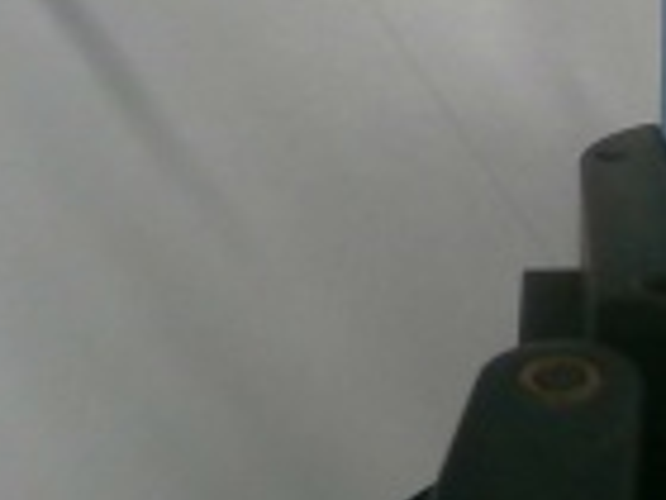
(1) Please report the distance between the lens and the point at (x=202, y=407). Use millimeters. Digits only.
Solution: 157
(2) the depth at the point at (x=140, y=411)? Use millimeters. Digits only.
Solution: 161
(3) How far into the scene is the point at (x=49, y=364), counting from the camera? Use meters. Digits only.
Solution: 0.165
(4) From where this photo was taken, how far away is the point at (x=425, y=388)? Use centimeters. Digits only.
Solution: 14.5
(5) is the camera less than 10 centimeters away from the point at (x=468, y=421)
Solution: Yes
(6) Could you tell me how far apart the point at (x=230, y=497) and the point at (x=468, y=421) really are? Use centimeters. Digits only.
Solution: 9.3
